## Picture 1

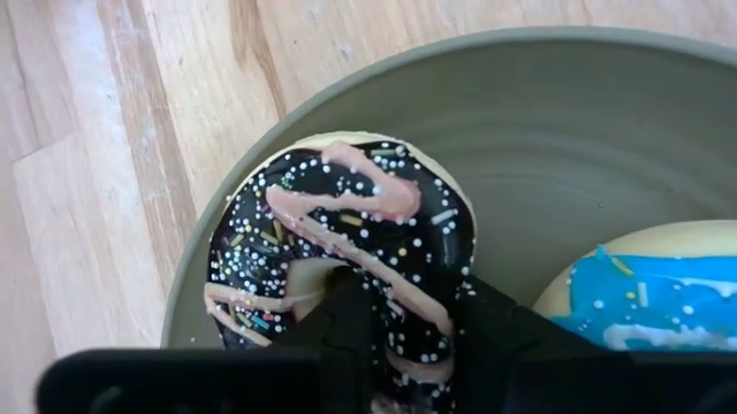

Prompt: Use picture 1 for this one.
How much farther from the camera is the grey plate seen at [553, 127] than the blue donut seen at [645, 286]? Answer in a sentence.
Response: It's 2.5 cm farther away.

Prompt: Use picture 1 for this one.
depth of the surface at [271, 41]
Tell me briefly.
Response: Depth: 11.7 cm.

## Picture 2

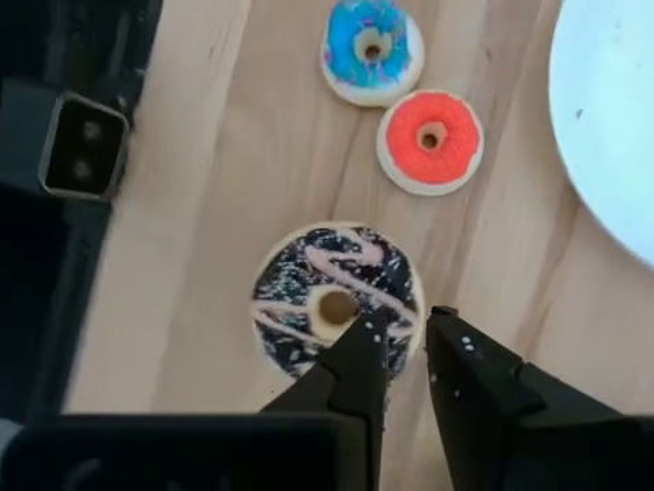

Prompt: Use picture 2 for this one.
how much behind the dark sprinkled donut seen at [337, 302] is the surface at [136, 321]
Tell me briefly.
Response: Roughly 3.9 cm farther from the camera.

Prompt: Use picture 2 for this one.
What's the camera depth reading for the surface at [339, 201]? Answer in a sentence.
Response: It's roughly 21.9 cm from the lens.

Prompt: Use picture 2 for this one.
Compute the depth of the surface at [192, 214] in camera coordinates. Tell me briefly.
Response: 22.8 cm or so.

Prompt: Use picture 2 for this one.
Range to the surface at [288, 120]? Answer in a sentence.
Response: Its depth is about 22.0 cm.

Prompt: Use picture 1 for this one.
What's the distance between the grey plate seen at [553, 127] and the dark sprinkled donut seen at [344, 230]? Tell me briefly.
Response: Close to 5.9 cm.

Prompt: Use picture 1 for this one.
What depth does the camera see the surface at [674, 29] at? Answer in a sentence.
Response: I'd say 9.0 cm.

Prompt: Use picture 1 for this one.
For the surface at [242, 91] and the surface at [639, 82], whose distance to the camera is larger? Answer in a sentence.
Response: The surface at [242, 91] is the more distant one.

